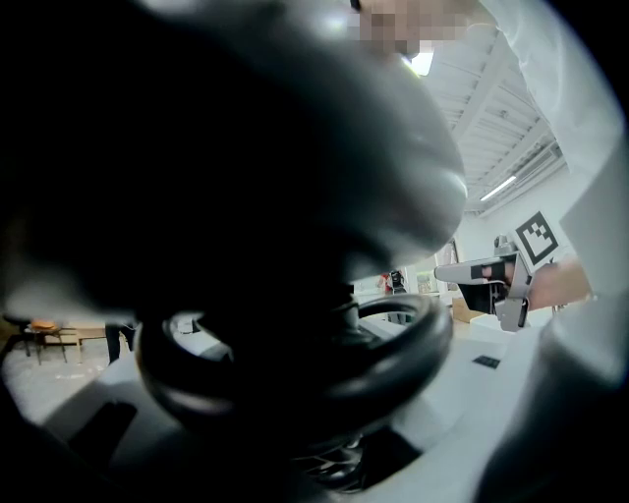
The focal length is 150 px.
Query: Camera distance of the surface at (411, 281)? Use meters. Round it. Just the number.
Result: 3.5
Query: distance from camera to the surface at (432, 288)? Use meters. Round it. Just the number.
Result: 3.4
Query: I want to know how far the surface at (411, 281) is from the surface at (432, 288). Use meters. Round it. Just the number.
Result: 0.8
